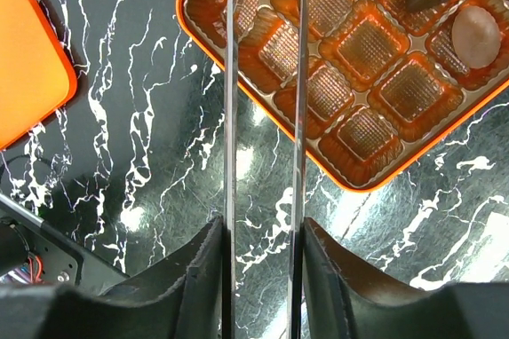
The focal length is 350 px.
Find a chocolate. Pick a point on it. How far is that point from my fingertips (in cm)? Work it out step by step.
Where the fingertips would meet: at (262, 224), depth ≈ 14.9 cm
Chocolate: at (477, 36), depth ≈ 20.6 cm
Ahead = object depth − fingertip depth = 20.6 − 14.9 = 5.7 cm
Right of the fingertips ≈ 12.8 cm
Down from the fingertips ≈ -10.4 cm
Distance = √(ahead² + right² + down²) = √(5.7² + 12.8² + (-10.4)²) = 17.4 cm
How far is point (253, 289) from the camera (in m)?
0.350
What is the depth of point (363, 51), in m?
0.243
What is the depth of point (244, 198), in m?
0.320
